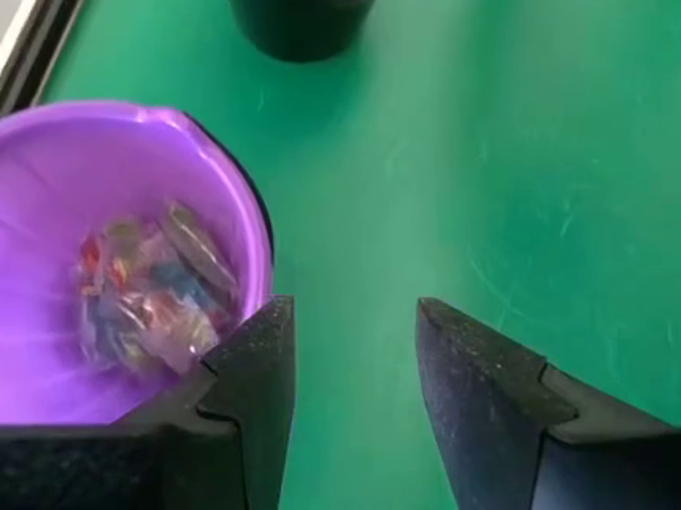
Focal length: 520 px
The purple cup at (75, 166) is located 220 mm from the end effector's fingertips.
The along-axis distance from the fingertips to the black cup at (300, 10) works out to 259 mm.
The lateral offset of the black cup at (300, 10) from the gripper fingertips is 18 mm left.
